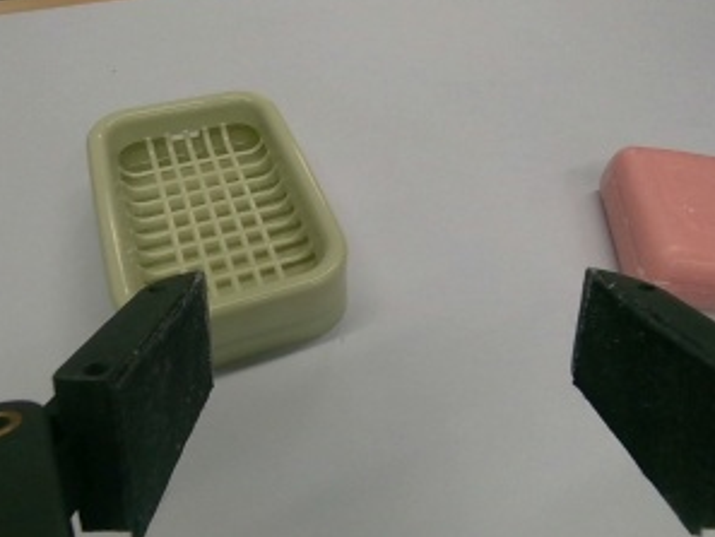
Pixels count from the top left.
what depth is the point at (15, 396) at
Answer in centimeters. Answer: 17.7 centimeters
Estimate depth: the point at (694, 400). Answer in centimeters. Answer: 7.2 centimeters
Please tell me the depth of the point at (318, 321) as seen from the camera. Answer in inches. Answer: 7.7 inches
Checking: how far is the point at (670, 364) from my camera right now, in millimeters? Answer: 76 millimeters
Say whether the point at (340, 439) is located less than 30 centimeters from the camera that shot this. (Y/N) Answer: Y
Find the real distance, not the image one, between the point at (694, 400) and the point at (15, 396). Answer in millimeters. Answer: 197 millimeters
